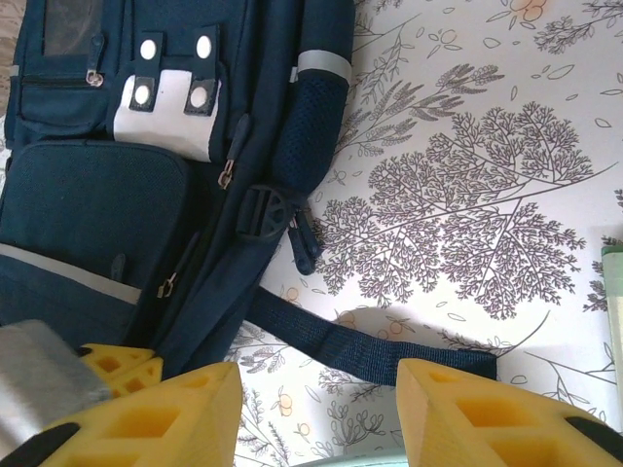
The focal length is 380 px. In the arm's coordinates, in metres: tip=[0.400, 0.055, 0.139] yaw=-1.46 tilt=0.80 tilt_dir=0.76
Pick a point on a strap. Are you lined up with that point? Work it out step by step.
Strap: pixel (369, 351)
Where the gripper would land, going straight down: (444, 334)
Error right in the image ≈ -0.039 m
Error up in the image ≈ -0.010 m
Image right, in the arm's axes = (cos(yaw), sin(yaw)) = (cos(-1.46), sin(-1.46)) = (0.111, -0.994)
Image up, in the arm's axes = (-sin(yaw), cos(yaw)) = (0.994, 0.111)
Move = error right × image right + error up × image up = -0.039 × (0.111, -0.994) + (-0.010) × (0.994, 0.111) = (-0.014, 0.038) m
Target = tip + move = (0.400, 0.055) + (-0.014, 0.038) = (0.386, 0.093) m
Length of the move = √((-0.014)² + 0.038²) = 0.040 m
Lined up (within 0.02 m)? 0.040 ≥ 0.02, so no
